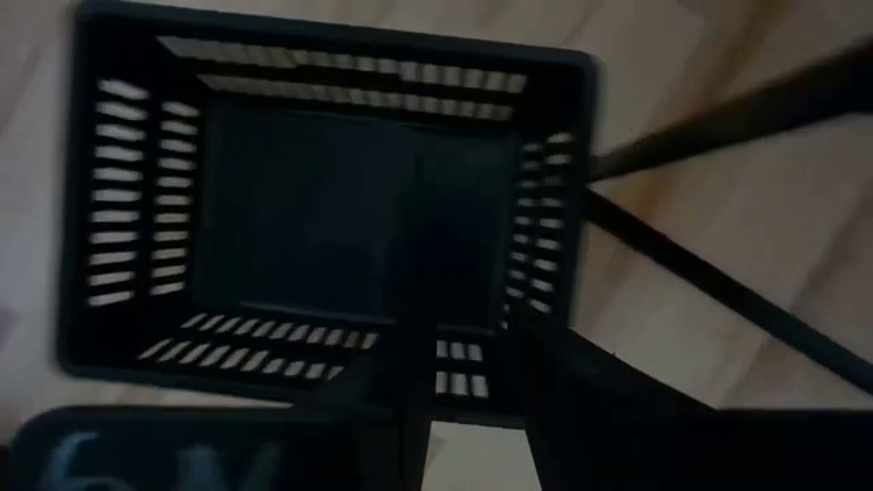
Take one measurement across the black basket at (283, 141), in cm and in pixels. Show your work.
True size ≈ 15.4 cm
Edge pixels: (66, 186), (577, 243)
Size in pixels = √((577 − 66)² + (243 − 186)²) = 514 px
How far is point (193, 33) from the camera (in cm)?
12.8
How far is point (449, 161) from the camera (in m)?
0.177
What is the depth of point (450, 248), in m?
0.180
